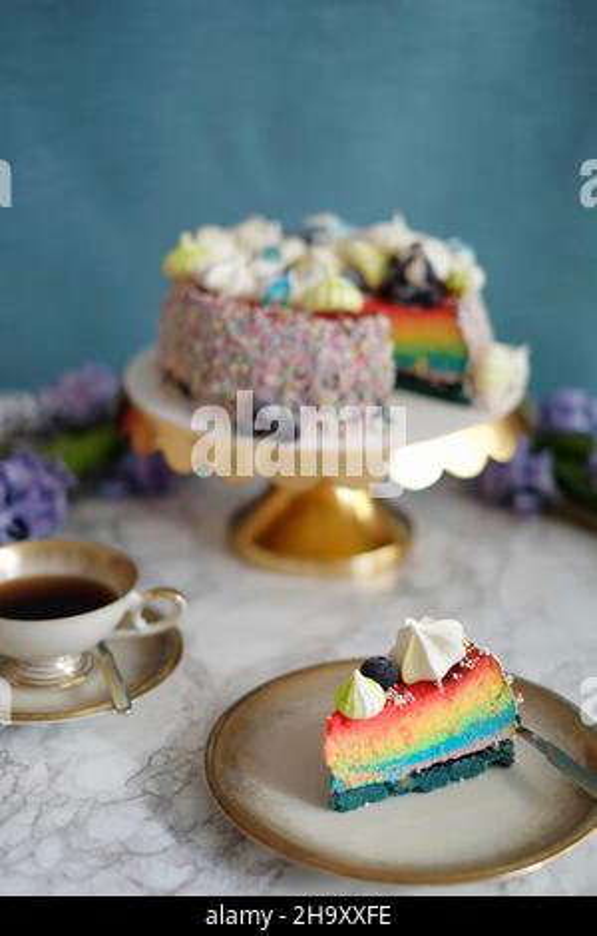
how far between the slice of rainbow cake near (418, 717) and the whole rainbow cake near (331, 315)
Use mm. No need to be exact. Answer: 299
Work out how far the whole rainbow cake near (331, 315) is from the camera's viewpoint. Use mm. No need to be exact. Answer: 1168
Need to know how much deeper the cake stand near (325, 494) is than the slice of rainbow cake near (418, 717). Use mm. No need to be exact. Answer: 283
Quick one: how much further out is the point at (307, 154) than the point at (341, 632)? Use mm. No need to be exact. Answer: 269
Which one's further back, the point at (558, 795) or the point at (562, 331)? Answer: point at (562, 331)
